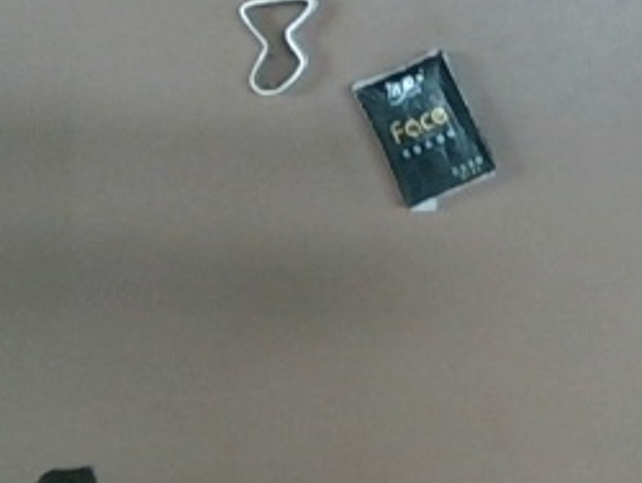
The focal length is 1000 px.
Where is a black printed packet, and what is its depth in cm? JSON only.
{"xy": [435, 147], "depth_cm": 53.4}
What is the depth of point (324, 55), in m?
0.560
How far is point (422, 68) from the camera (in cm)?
53.4
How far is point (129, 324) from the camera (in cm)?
57.5
